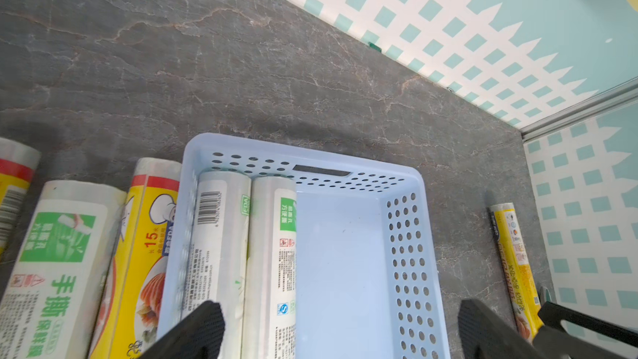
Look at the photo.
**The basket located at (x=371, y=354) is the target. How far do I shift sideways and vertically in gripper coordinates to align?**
4.2 cm to the right, 22.2 cm down

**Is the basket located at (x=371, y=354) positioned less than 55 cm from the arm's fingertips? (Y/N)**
Y

